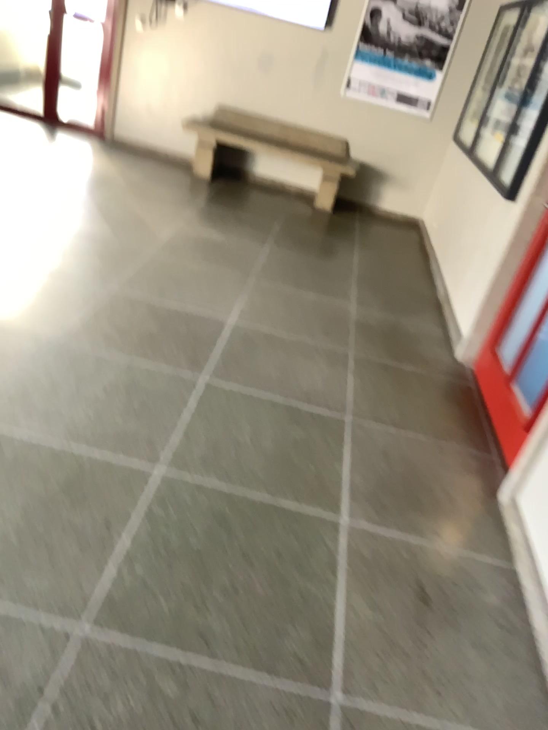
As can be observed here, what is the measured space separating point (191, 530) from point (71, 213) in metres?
3.11

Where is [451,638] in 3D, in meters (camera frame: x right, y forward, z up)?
(0.53, 1.86, -0.84)

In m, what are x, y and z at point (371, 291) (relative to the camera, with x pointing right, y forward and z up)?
(0.68, 4.37, 0.51)

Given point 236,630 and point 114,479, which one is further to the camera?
point 114,479

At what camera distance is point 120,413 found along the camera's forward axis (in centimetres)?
245

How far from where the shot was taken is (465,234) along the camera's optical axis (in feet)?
14.6

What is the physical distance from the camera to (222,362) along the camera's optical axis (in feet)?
9.82

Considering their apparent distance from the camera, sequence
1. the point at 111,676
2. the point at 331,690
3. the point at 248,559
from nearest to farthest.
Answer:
the point at 111,676 < the point at 331,690 < the point at 248,559

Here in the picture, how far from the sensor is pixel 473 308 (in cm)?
378

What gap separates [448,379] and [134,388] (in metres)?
1.75

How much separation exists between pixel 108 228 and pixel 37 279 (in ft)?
3.59

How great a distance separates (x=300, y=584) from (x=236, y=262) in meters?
2.74

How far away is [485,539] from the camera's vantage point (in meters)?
2.30

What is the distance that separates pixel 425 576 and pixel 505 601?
27cm

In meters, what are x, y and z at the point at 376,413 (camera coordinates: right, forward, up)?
(0.48, 2.92, -0.24)

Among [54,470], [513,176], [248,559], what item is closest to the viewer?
[248,559]

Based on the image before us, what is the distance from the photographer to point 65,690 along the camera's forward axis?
148cm

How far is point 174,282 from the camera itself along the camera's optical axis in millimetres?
3705

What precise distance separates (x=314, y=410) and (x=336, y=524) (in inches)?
28.2

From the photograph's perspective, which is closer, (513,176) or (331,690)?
(331,690)

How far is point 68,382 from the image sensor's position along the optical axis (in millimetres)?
2559

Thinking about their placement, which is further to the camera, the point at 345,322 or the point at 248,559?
the point at 345,322

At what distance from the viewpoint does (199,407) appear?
2.61 m
